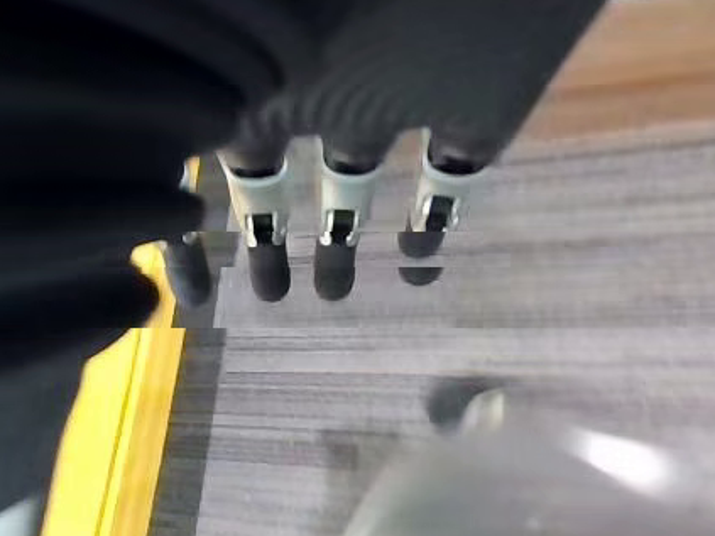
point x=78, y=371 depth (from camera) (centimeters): 7.8
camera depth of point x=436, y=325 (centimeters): 66.0
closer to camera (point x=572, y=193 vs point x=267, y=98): point x=267, y=98
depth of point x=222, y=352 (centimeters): 67.5
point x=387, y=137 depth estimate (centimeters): 11.1
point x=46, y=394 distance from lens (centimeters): 7.1
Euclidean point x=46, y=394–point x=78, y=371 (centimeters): 0.8
